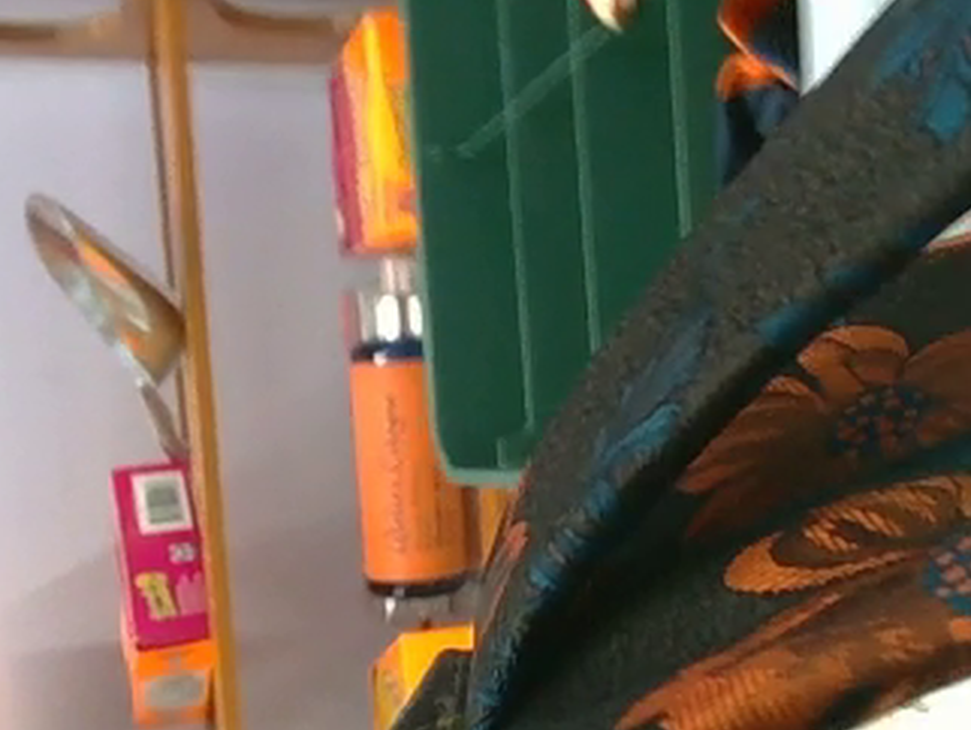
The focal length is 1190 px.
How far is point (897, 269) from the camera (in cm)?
8.8
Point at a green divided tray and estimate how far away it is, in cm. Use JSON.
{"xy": [514, 164], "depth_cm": 37.9}
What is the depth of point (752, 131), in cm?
26.8
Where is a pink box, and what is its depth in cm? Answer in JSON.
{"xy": [164, 589], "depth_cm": 61.5}
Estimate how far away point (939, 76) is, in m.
0.091
